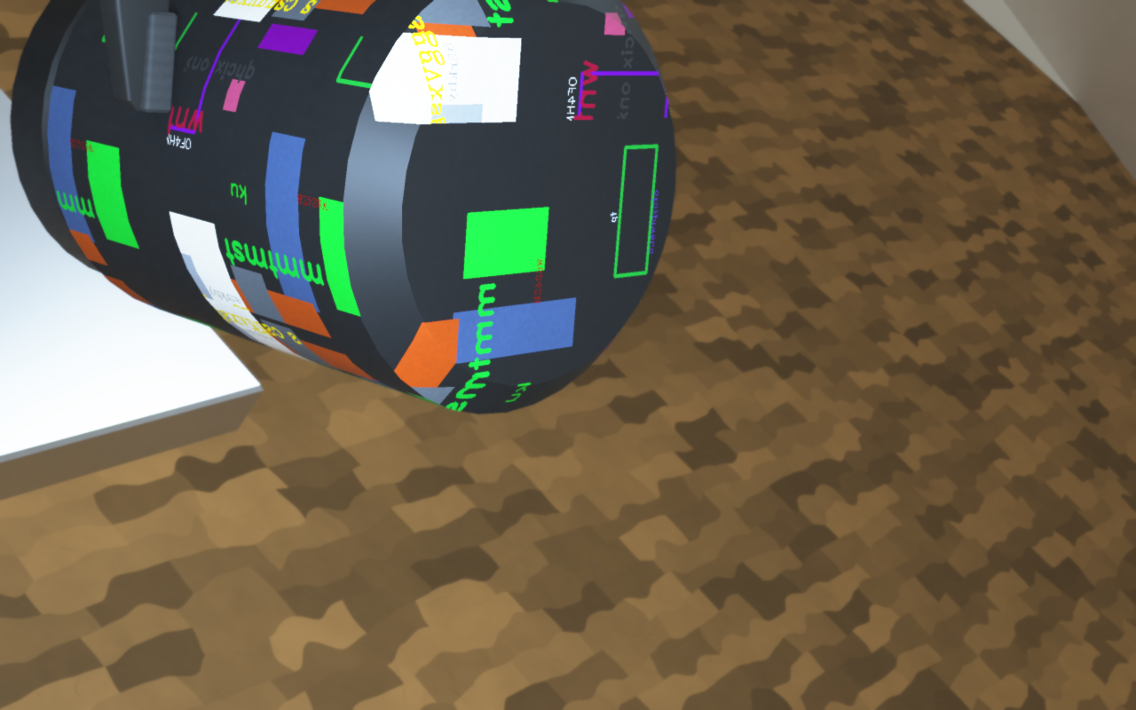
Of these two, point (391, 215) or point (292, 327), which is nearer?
point (391, 215)

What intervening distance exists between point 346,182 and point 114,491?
1.482m

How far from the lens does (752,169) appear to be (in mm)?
3174

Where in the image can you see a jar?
(368, 181)

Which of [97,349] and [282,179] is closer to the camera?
[282,179]

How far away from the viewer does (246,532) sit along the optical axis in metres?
1.746

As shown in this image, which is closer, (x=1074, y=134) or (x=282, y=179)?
(x=282, y=179)

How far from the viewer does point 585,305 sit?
29.6 centimetres

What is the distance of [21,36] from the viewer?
2.167 meters

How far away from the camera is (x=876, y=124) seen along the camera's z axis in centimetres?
374.8

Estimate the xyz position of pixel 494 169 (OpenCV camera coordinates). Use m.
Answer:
(-0.011, -0.028, 0.275)

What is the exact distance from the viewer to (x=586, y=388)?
230.6cm

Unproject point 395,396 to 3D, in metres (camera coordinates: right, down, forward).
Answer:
(-0.195, 0.047, 2.055)

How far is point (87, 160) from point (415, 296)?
76 millimetres

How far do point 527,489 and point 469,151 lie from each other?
180.6 cm

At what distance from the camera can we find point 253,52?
28.3 cm

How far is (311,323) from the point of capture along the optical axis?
284mm

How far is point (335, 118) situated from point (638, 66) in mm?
54
